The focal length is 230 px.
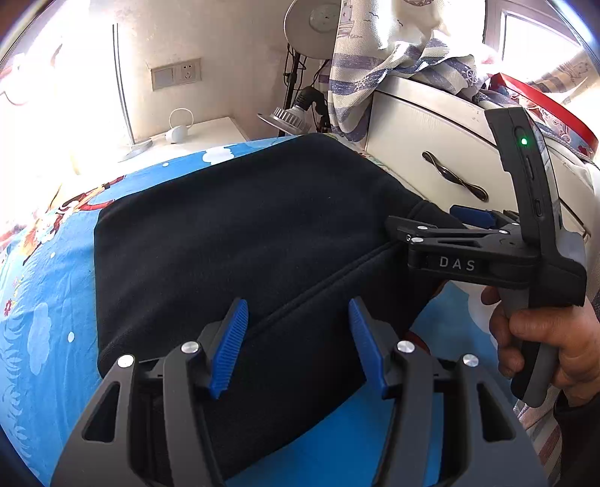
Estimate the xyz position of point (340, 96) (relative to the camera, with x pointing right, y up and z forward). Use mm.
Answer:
(79, 284, 378)

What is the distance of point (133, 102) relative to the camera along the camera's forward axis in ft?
1.685

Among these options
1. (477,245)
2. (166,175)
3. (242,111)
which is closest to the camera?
(477,245)

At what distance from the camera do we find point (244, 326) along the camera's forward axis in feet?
0.354

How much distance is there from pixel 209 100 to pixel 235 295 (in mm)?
797

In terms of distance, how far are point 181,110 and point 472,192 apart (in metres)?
0.845

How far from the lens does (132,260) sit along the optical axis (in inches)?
5.97

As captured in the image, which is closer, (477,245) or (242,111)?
(477,245)

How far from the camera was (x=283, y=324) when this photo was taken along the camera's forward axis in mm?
114

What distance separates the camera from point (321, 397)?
0.112 metres

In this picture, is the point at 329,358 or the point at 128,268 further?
the point at 128,268

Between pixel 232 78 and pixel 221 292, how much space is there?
80.7cm

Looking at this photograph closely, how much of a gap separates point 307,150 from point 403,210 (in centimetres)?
12.4

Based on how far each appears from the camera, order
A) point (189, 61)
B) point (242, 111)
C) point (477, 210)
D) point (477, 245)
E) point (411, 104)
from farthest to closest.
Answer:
point (242, 111)
point (189, 61)
point (411, 104)
point (477, 210)
point (477, 245)

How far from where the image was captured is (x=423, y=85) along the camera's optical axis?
25.6 cm

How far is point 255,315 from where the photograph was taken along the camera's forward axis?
0.119 meters

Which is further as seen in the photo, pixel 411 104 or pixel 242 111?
pixel 242 111

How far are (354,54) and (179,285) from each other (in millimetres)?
446

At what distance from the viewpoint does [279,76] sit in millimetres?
690

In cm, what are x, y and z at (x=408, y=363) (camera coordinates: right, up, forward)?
(3.5, -3.9, 6.2)

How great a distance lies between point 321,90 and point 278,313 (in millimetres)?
759

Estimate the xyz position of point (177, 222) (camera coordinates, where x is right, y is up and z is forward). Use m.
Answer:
(-0.104, 0.018, 0.177)

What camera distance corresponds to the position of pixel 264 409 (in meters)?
0.098
